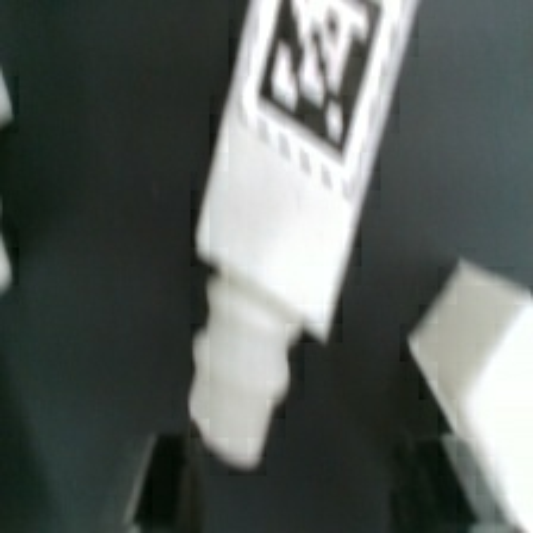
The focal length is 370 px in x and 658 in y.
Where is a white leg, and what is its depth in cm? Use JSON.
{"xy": [281, 215], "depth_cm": 8.0}
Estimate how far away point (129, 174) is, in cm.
10.9
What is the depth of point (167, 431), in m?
0.12
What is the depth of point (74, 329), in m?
0.11
